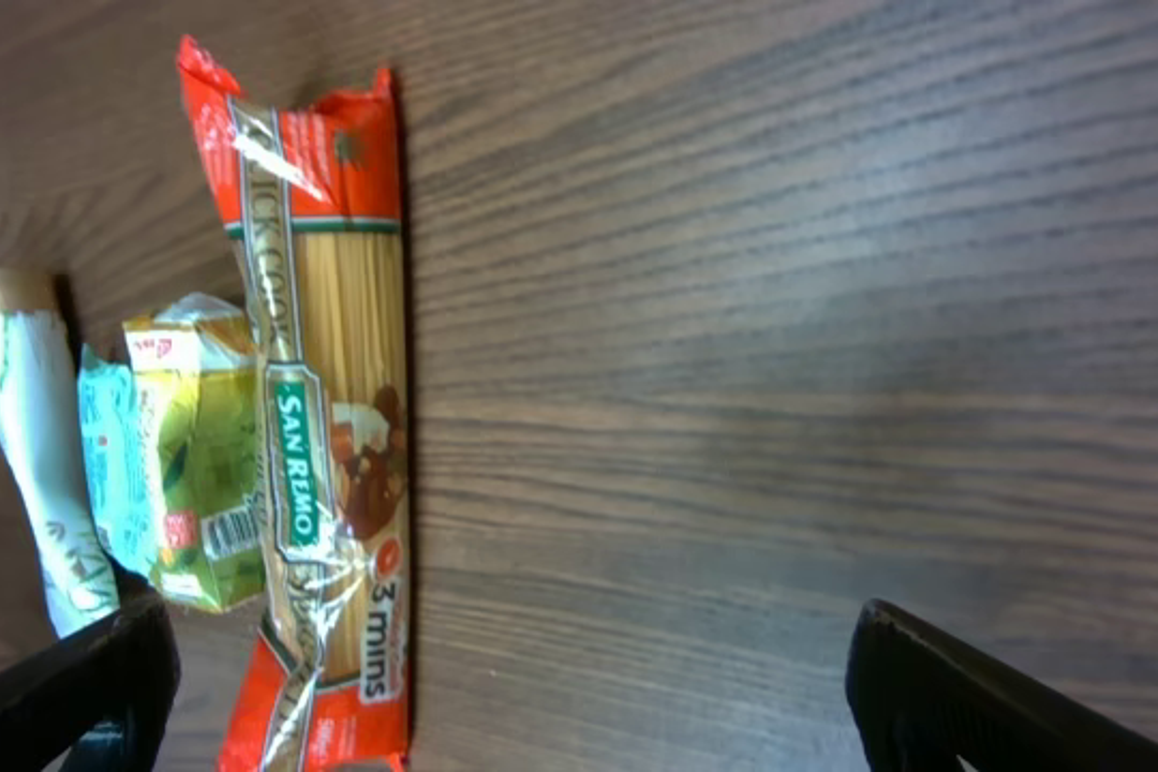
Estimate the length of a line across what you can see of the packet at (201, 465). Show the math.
Real span: about 13.6 cm
Edges: (184, 299), (217, 611)
Span in pixels = sqrt((217 - 184)^2 + (611 - 299)^2) = 314 px
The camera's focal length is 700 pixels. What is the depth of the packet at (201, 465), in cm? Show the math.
Distance from the camera = focal length * real span / span in pixels = 700 * 13.6 / 314 = 30.3 cm
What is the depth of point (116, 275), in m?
0.381
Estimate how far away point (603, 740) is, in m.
0.275
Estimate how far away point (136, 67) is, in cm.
35.7
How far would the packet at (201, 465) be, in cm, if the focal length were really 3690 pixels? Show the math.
Distance from the camera = focal length * real span / span in pixels = 3690 * 13.6 / 314 = 159.8 cm
